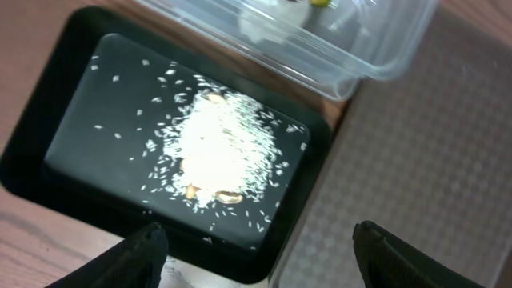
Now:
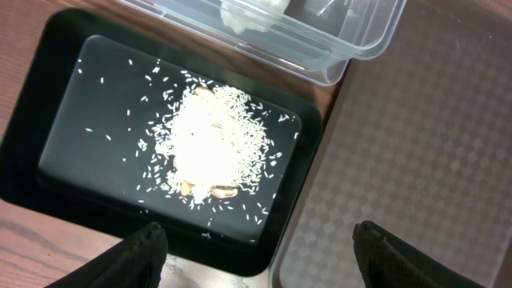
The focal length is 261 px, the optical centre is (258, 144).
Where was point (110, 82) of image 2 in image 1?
[124, 80]
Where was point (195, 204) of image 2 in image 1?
[199, 208]
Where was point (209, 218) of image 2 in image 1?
[211, 222]
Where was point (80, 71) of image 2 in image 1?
[94, 68]
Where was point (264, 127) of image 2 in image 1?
[273, 136]
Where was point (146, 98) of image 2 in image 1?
[157, 99]
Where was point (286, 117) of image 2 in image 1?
[295, 127]
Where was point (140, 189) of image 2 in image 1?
[145, 189]
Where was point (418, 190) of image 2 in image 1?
[418, 208]
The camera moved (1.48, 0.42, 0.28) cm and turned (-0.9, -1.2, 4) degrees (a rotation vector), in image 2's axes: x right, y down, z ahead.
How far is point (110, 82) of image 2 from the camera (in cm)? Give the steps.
Match in image 1: (124, 80)
Lens distortion: small
Corrected for the turn = (124, 80) rotated by (0.9, 1.2, -4) degrees = (126, 86)
Disparity in x = 126 − 110 = 16 px
Pixels from centre = 126 − 258 = -132 px
Depth = (focal length × move right − pixels from centre × move ahead) / disparity = (261 × 1.48 − (-132) × 0.28) / 16 = (386.28 − (-36.96)) / 16 = 423.24 / 16 = 26.5 cm
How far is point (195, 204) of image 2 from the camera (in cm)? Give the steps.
Match in image 1: (199, 208)
Lens distortion: small
Corrected for the turn = (199, 208) rotated by (0.9, 1.2, -4) degrees = (209, 207)
Disparity in x = 209 − 195 = 14 px
Pixels from centre = 209 − 258 = -49 px
Depth = (focal length × move right − pixels from centre × move ahead) / disparity = (261 × 1.48 − (-49) × 0.28) / 14 = (386.28 − (-13.72)) / 14 = 400 / 14 = 28.6 cm
